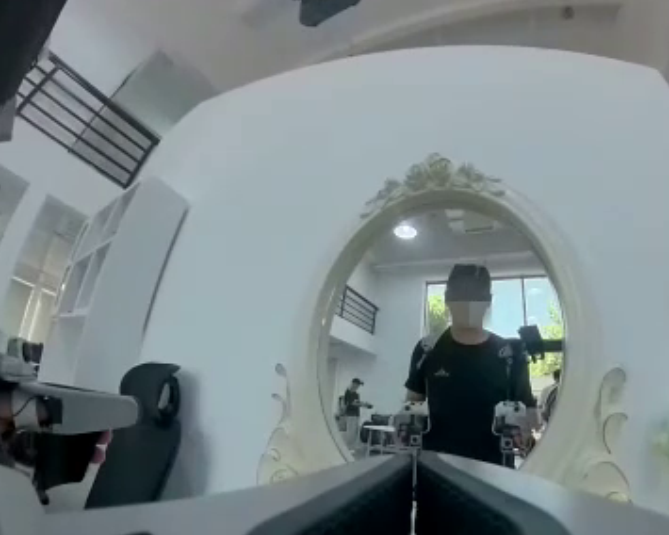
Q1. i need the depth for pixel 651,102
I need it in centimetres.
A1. 39.9 centimetres.

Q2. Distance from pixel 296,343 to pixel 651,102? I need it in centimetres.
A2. 103.9 centimetres.

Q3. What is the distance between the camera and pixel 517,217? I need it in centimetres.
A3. 42.7 centimetres.

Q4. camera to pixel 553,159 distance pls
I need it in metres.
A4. 0.454 metres.

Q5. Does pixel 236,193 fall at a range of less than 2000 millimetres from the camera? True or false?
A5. True.

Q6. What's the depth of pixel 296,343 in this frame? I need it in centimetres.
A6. 57.7 centimetres.

